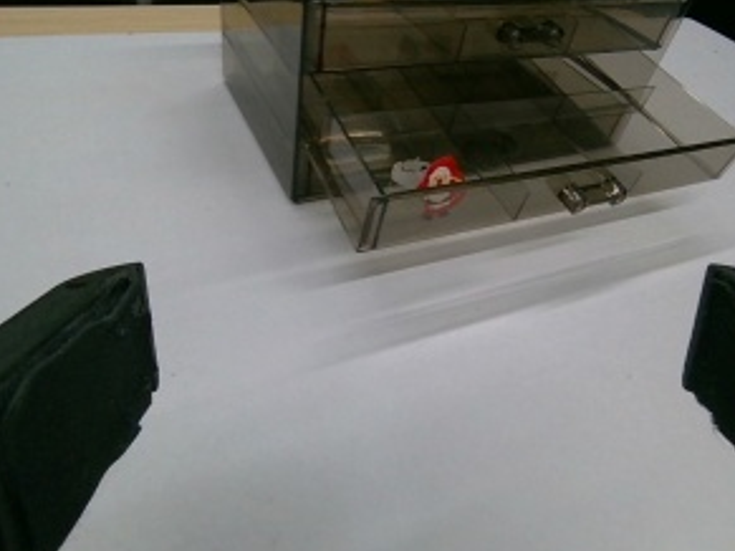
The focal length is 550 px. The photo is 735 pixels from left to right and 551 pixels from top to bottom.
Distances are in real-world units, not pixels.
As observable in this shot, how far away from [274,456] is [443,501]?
6.1 centimetres

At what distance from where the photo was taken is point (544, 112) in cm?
30.0

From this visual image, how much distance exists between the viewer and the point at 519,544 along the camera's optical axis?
0.181 meters

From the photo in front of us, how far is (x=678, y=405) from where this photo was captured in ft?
0.756

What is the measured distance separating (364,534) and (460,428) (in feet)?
0.179

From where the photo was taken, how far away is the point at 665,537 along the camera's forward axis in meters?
0.190

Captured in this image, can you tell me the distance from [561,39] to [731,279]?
23.3cm

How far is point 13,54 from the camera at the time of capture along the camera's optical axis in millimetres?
348

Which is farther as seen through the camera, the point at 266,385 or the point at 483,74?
the point at 483,74

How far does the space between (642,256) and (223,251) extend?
8.74 inches

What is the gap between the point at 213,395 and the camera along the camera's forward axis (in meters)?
0.204

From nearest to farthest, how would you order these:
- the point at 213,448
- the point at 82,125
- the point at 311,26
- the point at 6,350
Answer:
the point at 6,350 → the point at 213,448 → the point at 311,26 → the point at 82,125

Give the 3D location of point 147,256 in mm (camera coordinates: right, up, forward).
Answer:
(-98, 8, 247)

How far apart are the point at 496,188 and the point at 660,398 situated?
116 mm

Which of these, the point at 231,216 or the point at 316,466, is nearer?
the point at 316,466

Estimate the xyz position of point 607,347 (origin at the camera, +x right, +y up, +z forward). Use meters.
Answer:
(0.110, -0.033, 0.247)

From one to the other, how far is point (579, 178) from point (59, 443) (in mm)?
228

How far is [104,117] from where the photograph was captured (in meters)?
0.315

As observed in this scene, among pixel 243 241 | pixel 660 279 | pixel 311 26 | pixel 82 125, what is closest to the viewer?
pixel 311 26

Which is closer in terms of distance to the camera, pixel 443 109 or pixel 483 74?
pixel 443 109

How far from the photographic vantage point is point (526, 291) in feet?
0.867

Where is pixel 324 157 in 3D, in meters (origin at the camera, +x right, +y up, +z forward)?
(-0.019, 0.053, 0.247)

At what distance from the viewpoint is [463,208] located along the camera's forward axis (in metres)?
0.226
